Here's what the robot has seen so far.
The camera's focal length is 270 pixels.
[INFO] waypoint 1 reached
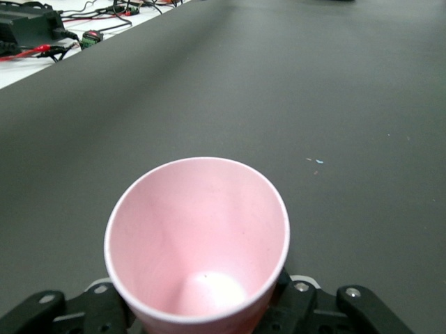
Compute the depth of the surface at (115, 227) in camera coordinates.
The depth is 0.105 m.

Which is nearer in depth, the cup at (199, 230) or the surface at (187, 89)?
The cup at (199, 230) is in front.

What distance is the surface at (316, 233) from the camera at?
The depth is 0.197 m.

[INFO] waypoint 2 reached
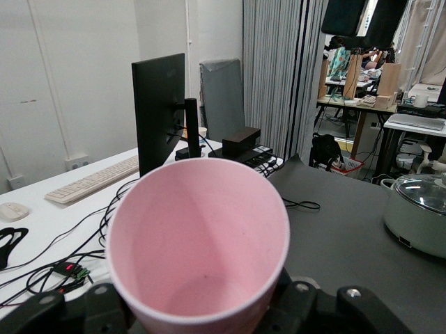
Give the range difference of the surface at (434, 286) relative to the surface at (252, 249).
About 0.466 m.

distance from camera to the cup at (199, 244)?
Its depth is about 0.165 m.

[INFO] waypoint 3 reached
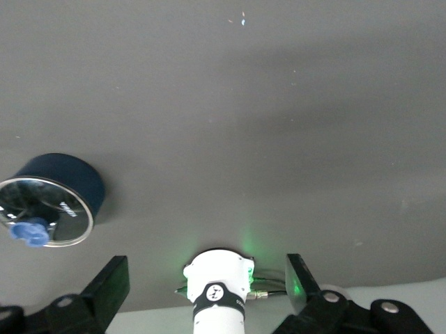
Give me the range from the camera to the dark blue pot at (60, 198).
Roughly 0.473 m from the viewpoint.

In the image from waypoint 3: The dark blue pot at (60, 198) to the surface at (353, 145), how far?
Best guess: 0.547 m.

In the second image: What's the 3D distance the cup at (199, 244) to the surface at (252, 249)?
My estimate is 0.035 m.

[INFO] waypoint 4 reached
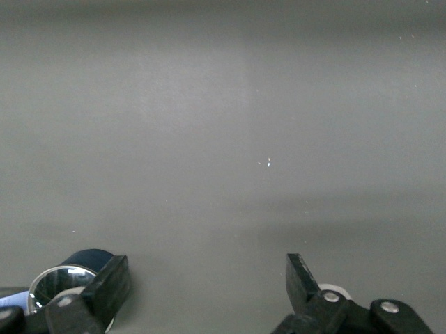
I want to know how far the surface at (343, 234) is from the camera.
About 0.562 m.

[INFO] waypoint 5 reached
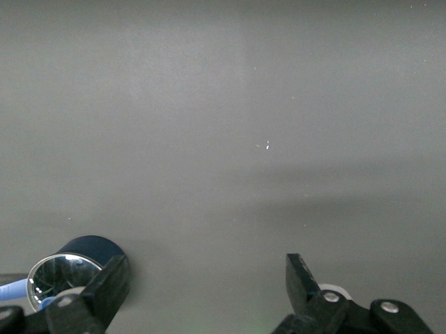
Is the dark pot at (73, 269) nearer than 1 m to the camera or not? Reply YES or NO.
YES

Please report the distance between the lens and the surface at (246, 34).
The depth is 0.475 m.

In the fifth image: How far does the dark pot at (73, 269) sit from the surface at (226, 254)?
Estimated: 0.305 m.

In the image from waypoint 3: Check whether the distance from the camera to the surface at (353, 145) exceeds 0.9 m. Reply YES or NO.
NO

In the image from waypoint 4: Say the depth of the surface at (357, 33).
Close to 0.501 m.

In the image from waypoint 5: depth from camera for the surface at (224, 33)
The camera is 0.476 m from the surface at (224, 33).

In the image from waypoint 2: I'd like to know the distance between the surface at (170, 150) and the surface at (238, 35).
1.842 m

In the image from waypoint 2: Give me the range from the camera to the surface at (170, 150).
The surface at (170, 150) sits about 0.936 m away.

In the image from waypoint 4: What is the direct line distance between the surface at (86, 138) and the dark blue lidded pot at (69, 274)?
Approximately 0.273 m.

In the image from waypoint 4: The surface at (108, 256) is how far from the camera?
Looks like 0.576 m.

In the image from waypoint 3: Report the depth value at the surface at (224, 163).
Somewhere near 0.531 m.

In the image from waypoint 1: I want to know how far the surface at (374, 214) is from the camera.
Close to 0.214 m.

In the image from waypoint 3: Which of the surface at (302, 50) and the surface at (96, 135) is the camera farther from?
The surface at (96, 135) is the more distant one.

